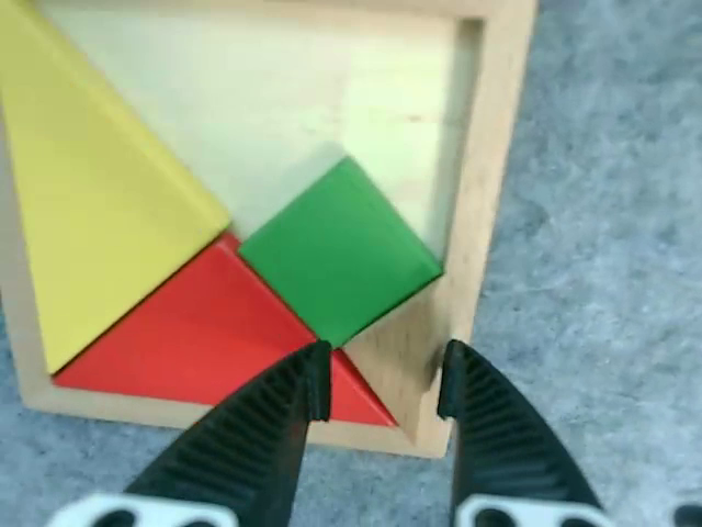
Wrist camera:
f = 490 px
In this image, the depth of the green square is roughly 11.5 cm.
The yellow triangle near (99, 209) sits 11.5 cm from the camera.
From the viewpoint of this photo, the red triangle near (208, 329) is 12.6 cm away.
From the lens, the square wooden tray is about 10.9 cm away.
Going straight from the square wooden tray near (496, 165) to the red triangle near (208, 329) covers 8.1 cm.
